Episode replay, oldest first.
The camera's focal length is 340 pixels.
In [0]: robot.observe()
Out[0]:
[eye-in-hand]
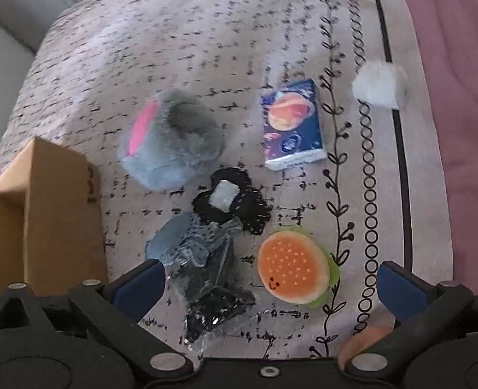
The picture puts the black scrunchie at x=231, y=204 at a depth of 28.2 centimetres.
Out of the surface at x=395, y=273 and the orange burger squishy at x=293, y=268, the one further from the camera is the orange burger squishy at x=293, y=268.
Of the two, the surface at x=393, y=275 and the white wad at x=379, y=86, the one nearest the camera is the surface at x=393, y=275.
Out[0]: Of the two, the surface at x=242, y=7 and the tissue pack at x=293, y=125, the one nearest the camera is the tissue pack at x=293, y=125.
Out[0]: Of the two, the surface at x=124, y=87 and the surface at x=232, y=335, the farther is the surface at x=124, y=87.
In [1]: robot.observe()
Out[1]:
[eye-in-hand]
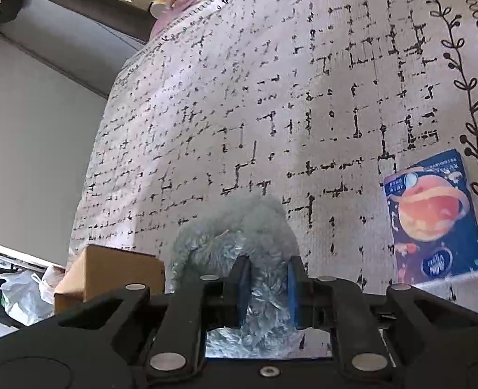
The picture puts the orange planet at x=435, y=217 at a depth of 16.1 centimetres.
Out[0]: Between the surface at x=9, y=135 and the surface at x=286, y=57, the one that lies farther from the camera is the surface at x=9, y=135.
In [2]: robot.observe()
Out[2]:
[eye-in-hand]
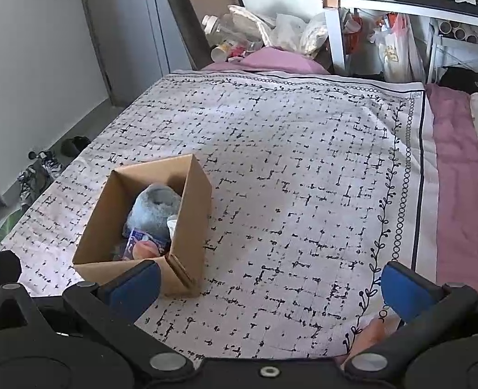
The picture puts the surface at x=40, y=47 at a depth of 140.0 centimetres.
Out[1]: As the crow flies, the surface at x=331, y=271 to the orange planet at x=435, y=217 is 8.1 centimetres.
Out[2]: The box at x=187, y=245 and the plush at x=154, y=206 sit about 9.0 centimetres from each other.
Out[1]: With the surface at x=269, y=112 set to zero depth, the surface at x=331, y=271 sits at -9.0 centimetres.
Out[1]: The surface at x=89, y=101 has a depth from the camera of 165.8 centimetres.
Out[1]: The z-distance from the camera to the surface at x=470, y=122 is 17.7 centimetres.
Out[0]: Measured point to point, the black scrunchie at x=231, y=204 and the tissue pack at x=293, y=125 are 8.3 centimetres apart.
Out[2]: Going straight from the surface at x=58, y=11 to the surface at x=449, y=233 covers 188.7 centimetres.
